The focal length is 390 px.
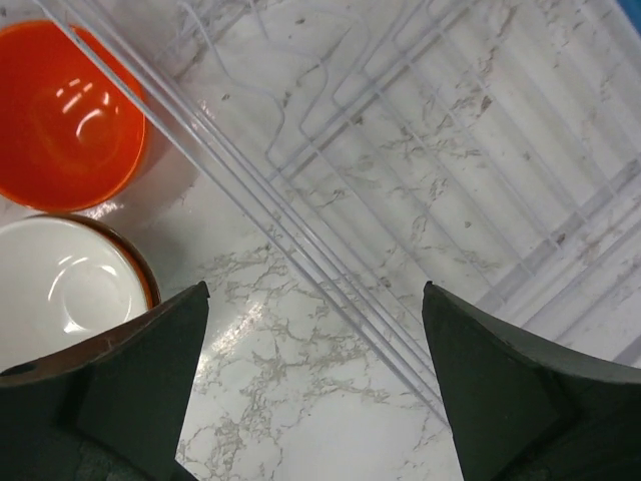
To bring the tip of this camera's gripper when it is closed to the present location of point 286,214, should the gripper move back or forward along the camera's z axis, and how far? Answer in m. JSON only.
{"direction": "forward", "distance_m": 0.154}

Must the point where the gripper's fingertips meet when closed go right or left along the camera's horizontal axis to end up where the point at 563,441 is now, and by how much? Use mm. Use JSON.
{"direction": "right", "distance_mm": 43}

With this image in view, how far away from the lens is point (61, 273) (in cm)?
29.7

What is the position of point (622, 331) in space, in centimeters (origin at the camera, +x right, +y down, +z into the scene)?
(26.2, 7.7, 33.5)

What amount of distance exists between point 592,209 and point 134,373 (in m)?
0.357

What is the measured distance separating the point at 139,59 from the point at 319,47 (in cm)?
13.1

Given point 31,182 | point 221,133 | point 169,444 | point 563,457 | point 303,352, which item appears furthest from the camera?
point 303,352

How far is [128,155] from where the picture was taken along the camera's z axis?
248 mm

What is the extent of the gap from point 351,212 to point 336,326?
0.092 m

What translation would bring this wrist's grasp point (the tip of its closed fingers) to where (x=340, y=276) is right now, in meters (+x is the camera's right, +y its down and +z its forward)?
(0.019, 0.007, 0.163)

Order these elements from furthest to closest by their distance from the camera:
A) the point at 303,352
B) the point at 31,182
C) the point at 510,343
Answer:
the point at 303,352 → the point at 31,182 → the point at 510,343

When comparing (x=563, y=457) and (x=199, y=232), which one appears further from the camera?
(x=199, y=232)

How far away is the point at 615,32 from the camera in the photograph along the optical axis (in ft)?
0.992

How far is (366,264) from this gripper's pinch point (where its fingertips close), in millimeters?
169

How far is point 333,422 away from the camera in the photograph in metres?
0.329

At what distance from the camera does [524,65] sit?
30.1 centimetres

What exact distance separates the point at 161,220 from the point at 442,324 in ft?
0.784

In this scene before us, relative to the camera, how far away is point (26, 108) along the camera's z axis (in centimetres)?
25.5

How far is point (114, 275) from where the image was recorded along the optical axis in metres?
0.300

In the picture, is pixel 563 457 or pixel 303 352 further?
pixel 303 352

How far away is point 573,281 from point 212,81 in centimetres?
33.0

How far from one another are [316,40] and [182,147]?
0.128m

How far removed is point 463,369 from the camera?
0.109m

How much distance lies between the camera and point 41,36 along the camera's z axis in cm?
23.6

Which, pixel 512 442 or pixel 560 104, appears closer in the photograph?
pixel 512 442

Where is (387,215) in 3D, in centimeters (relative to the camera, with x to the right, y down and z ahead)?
(5.4, -2.0, 31.0)

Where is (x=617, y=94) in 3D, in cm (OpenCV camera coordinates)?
(23.8, -11.7, 30.9)
